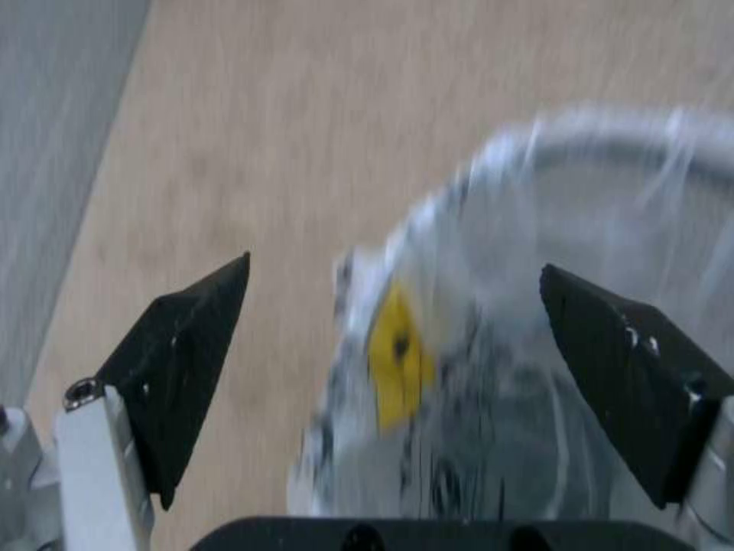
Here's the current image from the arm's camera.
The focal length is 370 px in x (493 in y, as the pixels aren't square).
Q: If you stretched a string from point <37, 228> straight to point <340, 24>, how long would it be, in millimetres? Number only.
A: 597
Q: Range to point <37, 228>, in millimetres? Number only.
A: 639
Q: Point <48, 337> further away than point <186, 116>?
A: no
Q: Estimate the distance between the camera and point <340, 24>. In millimetres, please. Number only.
A: 665
Q: What's the 3D distance point <648, 44> to point <253, 42>, in millimetres? Number only.
A: 648
Q: Depth reading at point <648, 44>, in millimetres? Number only.
A: 497
Q: I'd like the distance from the camera to point <208, 105>. In millimetres, please. Number only.
A: 694
